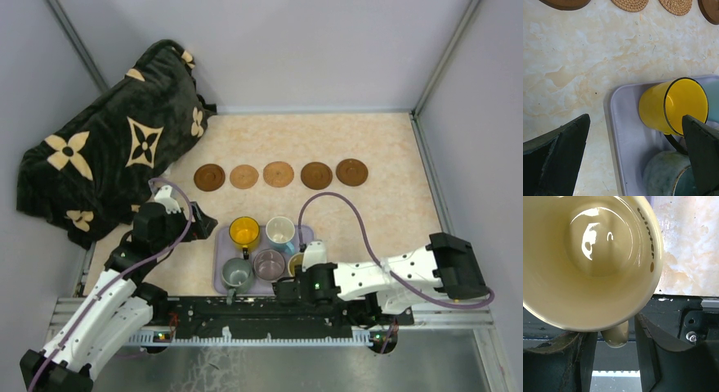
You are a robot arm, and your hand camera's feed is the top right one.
Laterally, the yellow cup at (674,107) lies away from the gripper tips by 7.5 centimeters right.
The gripper's remaining advance to be level with the yellow cup at (674,107) is 10.8 centimeters.
